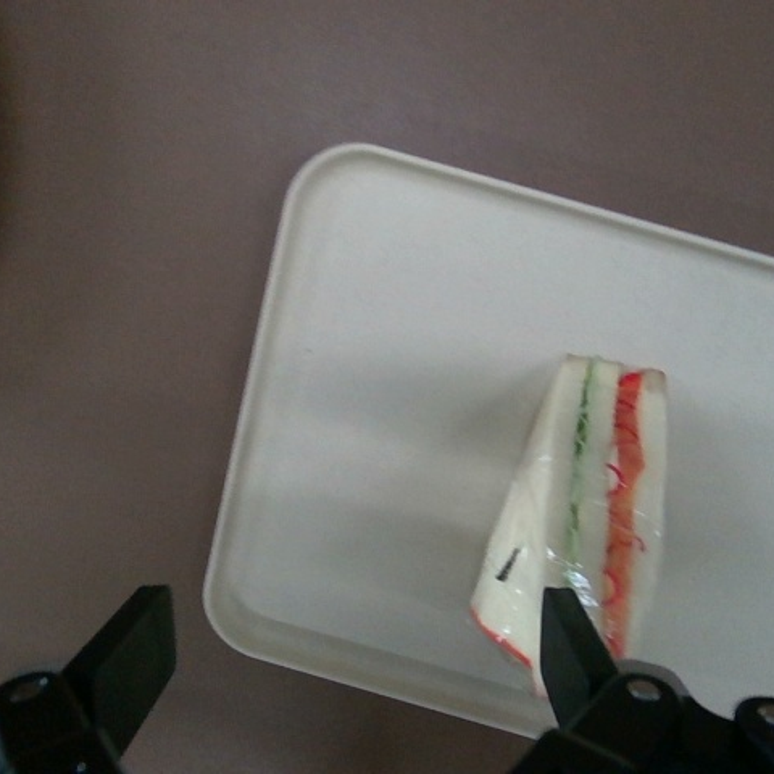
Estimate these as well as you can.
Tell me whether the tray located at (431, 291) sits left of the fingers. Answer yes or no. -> No
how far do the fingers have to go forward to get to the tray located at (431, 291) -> About 6 inches, forward only.
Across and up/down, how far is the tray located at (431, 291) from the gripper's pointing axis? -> You'd move 1 inch to the right and 3 inches up.
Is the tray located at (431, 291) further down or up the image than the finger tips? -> The tray located at (431, 291) is further up in the image.
